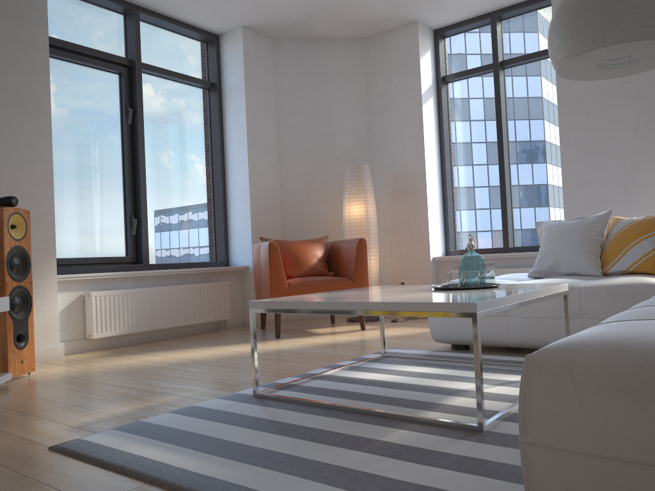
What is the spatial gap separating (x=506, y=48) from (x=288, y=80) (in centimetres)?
224

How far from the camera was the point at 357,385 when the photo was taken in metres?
2.69

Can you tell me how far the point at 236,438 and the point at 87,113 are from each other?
3795 millimetres

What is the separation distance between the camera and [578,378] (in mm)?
1059

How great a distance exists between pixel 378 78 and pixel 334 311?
4.32 meters

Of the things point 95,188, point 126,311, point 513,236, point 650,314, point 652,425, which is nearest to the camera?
point 652,425

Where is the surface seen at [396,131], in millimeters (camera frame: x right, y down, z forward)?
(717, -1190, 5913)

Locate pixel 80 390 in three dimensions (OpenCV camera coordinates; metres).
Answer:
(-1.28, 0.75, 2.95)

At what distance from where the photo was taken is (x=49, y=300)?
401cm

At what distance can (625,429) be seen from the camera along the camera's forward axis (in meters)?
1.00

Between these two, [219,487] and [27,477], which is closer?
[219,487]

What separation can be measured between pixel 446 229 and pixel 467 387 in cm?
355

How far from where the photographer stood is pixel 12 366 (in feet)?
10.7

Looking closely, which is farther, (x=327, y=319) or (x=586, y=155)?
(x=327, y=319)

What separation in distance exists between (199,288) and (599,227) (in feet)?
10.8

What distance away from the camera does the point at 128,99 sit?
5.09 m

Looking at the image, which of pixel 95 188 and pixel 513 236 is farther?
pixel 513 236

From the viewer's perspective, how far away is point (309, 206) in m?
6.01

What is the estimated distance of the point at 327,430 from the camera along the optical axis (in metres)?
2.00

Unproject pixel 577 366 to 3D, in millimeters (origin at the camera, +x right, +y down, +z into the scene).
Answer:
(472, 227, 1069)

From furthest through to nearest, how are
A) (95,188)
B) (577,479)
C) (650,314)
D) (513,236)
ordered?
(513,236)
(95,188)
(650,314)
(577,479)

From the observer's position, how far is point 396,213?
5.92m

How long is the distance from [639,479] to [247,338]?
3.92 metres
